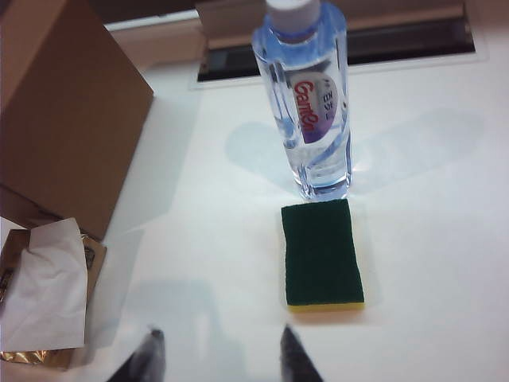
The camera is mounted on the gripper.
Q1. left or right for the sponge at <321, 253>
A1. Right.

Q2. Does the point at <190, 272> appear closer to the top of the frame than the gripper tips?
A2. Yes.

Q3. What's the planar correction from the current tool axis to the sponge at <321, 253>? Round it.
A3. Right: 6 cm, down: 15 cm.

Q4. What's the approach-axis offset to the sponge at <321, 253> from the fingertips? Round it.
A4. 20 cm.

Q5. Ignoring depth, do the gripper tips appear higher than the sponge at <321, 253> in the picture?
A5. No.

